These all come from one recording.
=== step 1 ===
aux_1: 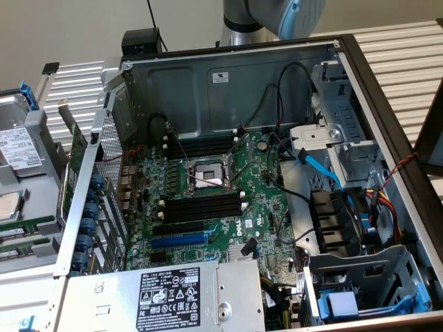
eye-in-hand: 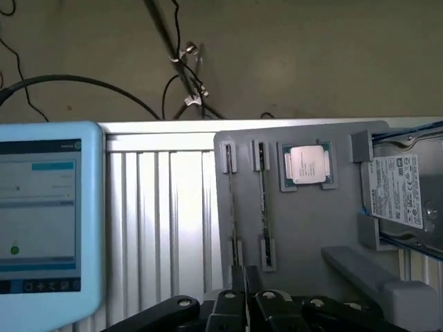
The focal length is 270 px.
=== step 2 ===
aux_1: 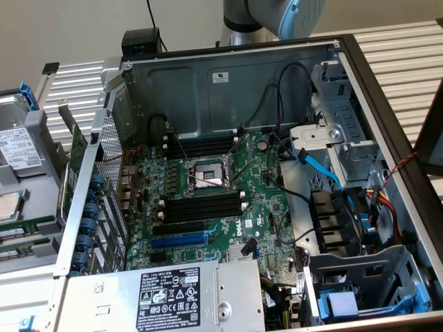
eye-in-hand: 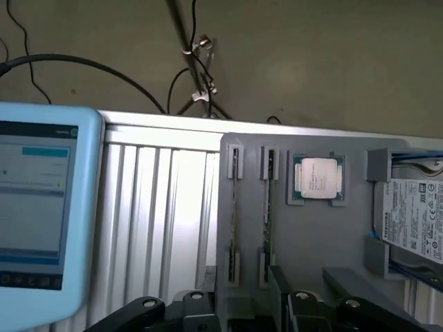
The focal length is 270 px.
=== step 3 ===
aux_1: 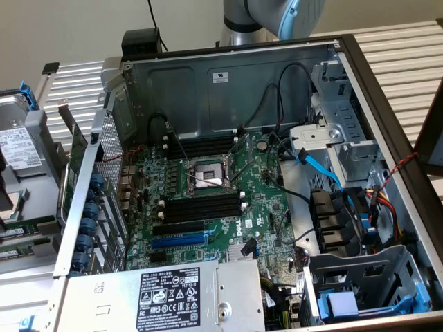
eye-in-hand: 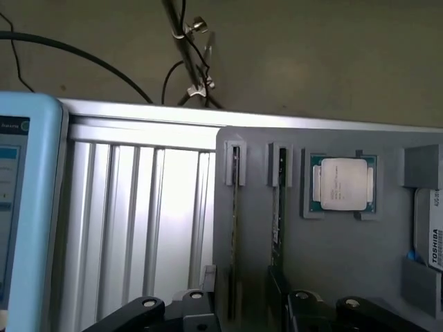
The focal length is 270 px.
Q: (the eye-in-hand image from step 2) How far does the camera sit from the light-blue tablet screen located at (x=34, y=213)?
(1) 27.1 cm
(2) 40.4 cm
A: (1) 27.1 cm
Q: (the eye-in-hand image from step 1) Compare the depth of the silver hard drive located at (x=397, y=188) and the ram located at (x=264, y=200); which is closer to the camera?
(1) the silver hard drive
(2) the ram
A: (1) the silver hard drive
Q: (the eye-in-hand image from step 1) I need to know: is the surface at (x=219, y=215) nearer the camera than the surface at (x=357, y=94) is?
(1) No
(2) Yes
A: (2) Yes
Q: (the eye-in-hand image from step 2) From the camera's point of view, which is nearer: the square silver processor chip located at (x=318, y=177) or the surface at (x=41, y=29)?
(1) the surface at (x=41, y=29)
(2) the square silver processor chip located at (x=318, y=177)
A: (2) the square silver processor chip located at (x=318, y=177)
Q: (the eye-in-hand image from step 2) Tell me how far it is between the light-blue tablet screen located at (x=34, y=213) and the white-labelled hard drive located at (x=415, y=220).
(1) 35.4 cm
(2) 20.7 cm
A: (1) 35.4 cm
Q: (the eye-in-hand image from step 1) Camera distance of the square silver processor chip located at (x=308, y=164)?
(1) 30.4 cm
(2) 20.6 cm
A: (1) 30.4 cm
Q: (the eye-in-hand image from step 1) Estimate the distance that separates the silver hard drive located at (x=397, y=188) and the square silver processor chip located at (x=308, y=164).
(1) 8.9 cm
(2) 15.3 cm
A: (1) 8.9 cm
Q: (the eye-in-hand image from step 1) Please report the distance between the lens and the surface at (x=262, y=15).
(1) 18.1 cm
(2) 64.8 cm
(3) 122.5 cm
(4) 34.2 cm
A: (3) 122.5 cm
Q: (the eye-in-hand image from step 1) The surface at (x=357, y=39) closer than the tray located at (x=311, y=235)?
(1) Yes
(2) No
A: (2) No
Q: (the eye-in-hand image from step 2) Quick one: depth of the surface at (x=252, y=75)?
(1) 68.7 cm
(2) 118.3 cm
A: (2) 118.3 cm
